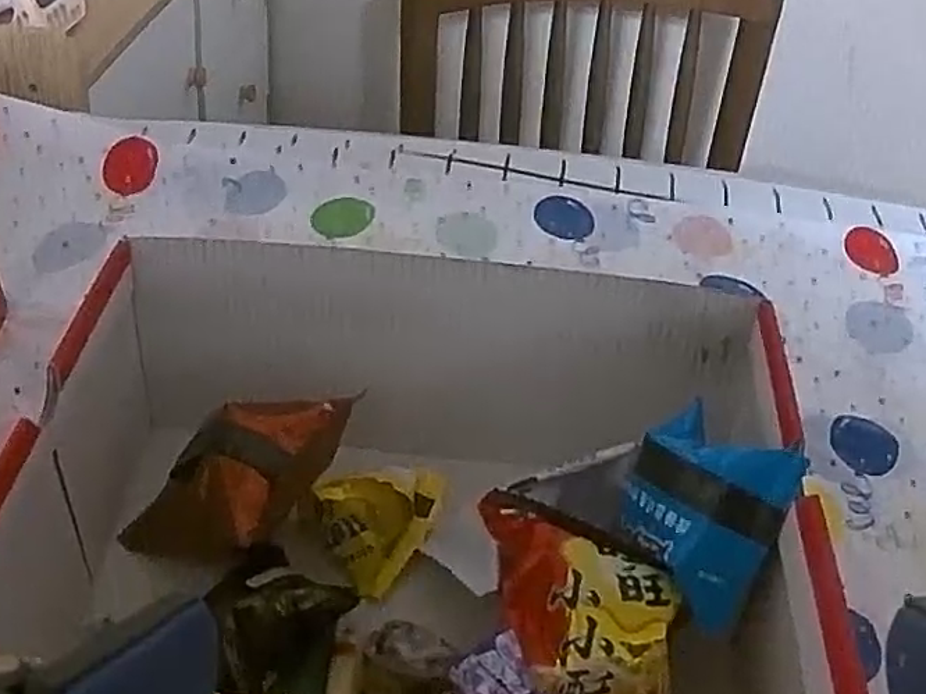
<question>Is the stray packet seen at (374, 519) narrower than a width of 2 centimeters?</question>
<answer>no</answer>
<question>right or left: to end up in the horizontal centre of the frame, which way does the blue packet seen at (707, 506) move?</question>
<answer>left</answer>
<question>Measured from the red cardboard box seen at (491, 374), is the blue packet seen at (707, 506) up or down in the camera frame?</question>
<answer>down</answer>
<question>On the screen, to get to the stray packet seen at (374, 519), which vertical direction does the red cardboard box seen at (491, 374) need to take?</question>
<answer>down</answer>
